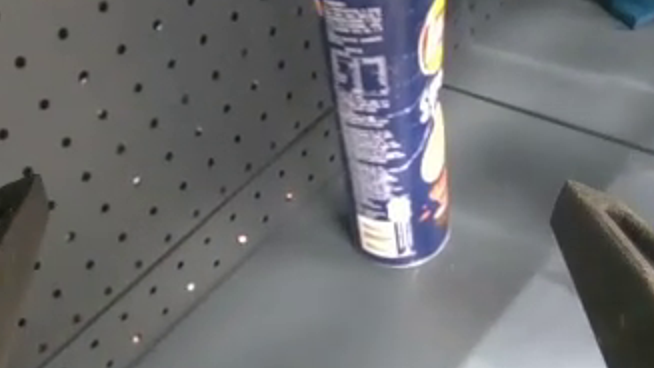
[request] Give the depth of point (467, 23) relative to the camera. Answer in centimeters.
[reply] 56.9
[request] If you measured from the camera, would point (291, 43) or point (629, 71) be closer?
[reply] point (291, 43)
[request] Depth reading at point (181, 177)? Answer in centimeters.
[reply] 39.7
[request] Give me the range from the camera to point (445, 211). Answer in centimeters.
[reply] 43.8
[request] Work out how far point (495, 225) is from the camera's viewpoint. Answer in centimeters.
[reply] 45.7
